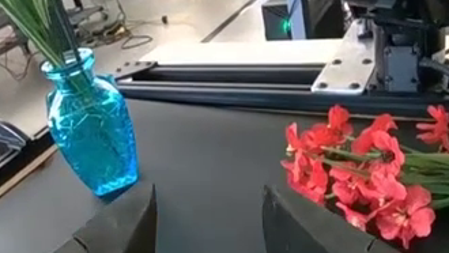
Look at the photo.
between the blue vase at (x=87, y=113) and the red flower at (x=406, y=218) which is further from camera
The blue vase.
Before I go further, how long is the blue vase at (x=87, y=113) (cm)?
12.7 centimeters.
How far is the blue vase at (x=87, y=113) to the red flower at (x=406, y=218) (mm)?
245 millimeters.
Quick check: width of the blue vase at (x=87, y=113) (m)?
0.067 meters.
